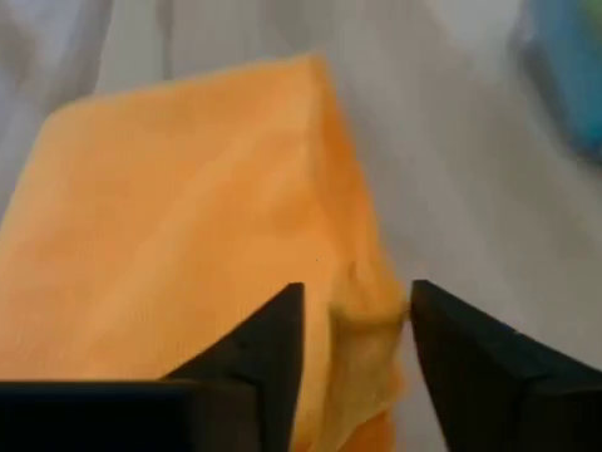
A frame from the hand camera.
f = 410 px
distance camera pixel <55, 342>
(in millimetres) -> 152
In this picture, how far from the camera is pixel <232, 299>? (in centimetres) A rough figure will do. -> 15
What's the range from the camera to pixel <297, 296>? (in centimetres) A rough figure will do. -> 9
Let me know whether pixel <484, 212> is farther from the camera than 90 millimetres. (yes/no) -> yes
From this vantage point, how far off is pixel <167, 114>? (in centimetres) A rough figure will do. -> 21
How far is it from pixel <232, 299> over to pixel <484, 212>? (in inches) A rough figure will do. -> 5
